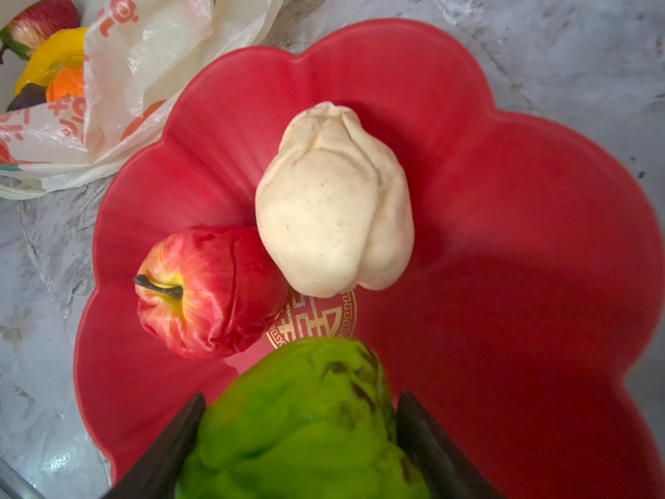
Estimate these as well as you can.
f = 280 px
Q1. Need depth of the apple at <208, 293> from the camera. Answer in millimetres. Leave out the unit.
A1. 115

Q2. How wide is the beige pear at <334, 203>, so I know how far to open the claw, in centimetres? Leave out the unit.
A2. 6

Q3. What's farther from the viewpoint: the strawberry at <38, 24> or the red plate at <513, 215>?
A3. strawberry

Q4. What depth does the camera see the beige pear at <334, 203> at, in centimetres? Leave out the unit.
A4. 10

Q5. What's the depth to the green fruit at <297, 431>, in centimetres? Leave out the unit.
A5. 6

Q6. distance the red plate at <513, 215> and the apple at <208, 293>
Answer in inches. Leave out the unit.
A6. 5

